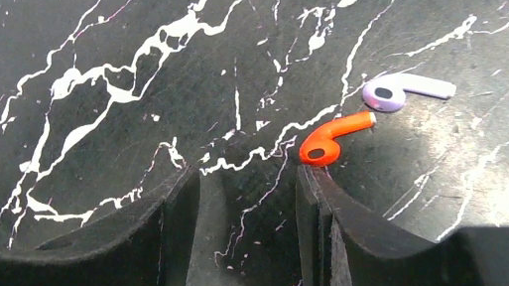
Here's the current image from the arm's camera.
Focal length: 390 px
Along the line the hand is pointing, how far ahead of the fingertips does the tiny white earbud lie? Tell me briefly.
That'd be 1.5 centimeters.

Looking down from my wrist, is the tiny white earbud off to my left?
Nope

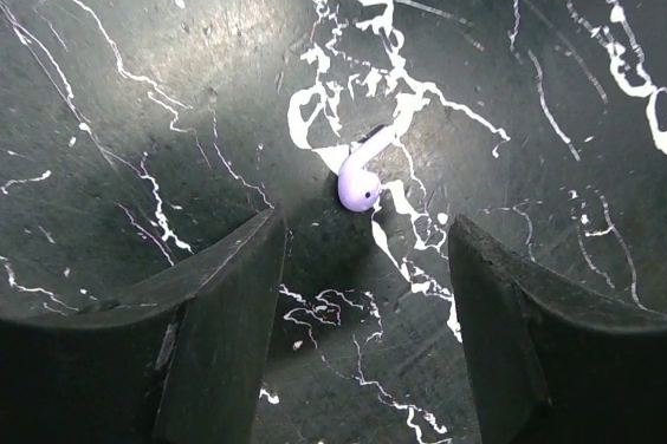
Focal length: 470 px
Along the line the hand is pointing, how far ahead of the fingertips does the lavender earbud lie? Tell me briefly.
That'd be 1.8 centimeters.

